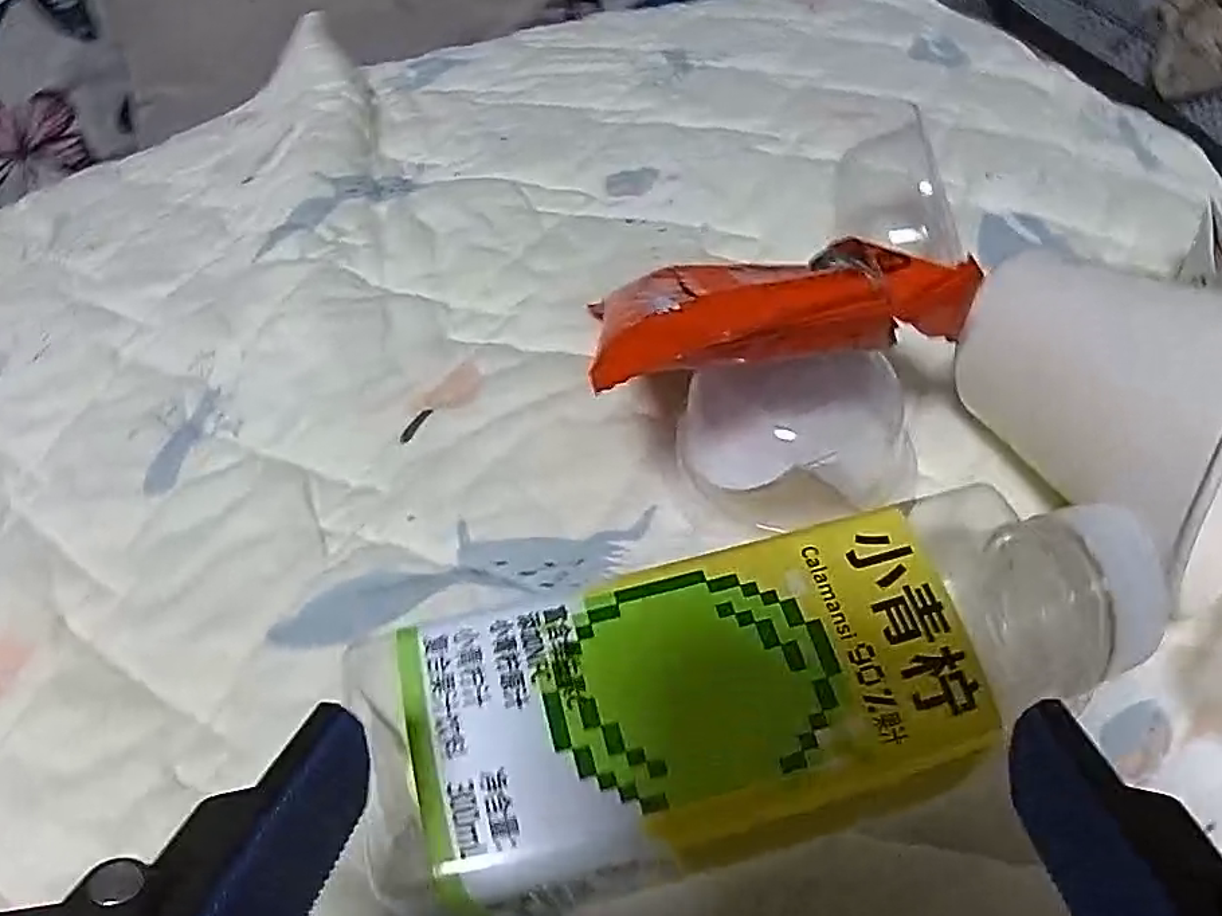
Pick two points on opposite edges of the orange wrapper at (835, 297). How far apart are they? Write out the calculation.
Physical size ≈ 8.7 cm
Edge pixels: (601, 333), (982, 276)
Size in the image = √((982 - 601)² + (333 - 276)²) = 385 px
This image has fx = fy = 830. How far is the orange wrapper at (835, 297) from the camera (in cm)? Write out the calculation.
Distance from the camera = focal length × physical size / size in the image = 830 × 8.7 / 385 = 18.8 cm
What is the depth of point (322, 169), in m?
0.312
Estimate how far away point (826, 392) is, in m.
0.198
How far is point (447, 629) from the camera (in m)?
0.143
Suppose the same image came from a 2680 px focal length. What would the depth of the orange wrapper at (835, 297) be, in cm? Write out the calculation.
Distance from the camera = focal length × physical size / size in the image = 2680 × 8.7 / 385 = 60.6 cm
